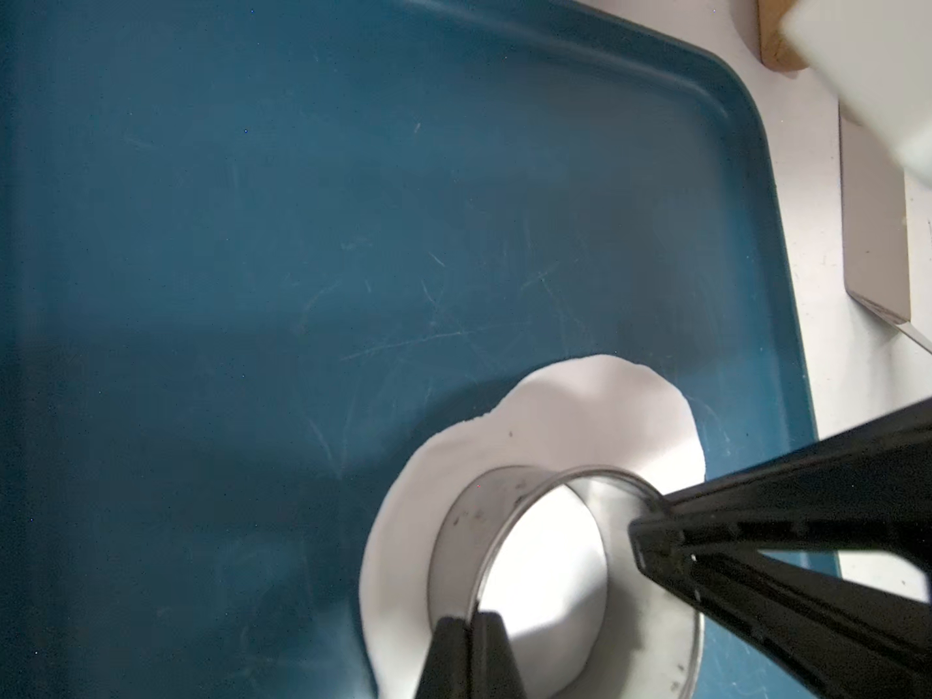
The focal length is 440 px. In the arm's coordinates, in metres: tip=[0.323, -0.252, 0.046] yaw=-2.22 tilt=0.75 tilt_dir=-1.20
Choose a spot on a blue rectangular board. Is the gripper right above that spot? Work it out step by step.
Blue rectangular board: at (265, 272)
Going straight down, the gripper lands at: (452, 610)
Offset right in the image ≈ -0.046 m
Offset up in the image ≈ 0.078 m
Image right, in the arm's axes = (cos(yaw), sin(yaw)) = (cos(-2.22), sin(-2.22)) = (-0.605, -0.797)
Image up, in the arm's axes = (-sin(yaw), cos(yaw)) = (0.797, -0.605)
Move = offset right × image right + offset up × image up = -0.046 × (-0.605, -0.797) + 0.078 × (0.797, -0.605) = (0.090, -0.011) m
Target = tip + move = (0.323, -0.252) + (0.090, -0.011) = (0.413, -0.263) m
Length of the move = √(0.090² + (-0.011)²) = 0.091 m
Lined up (within 0.02 m)? 0.091 ≥ 0.02, so no
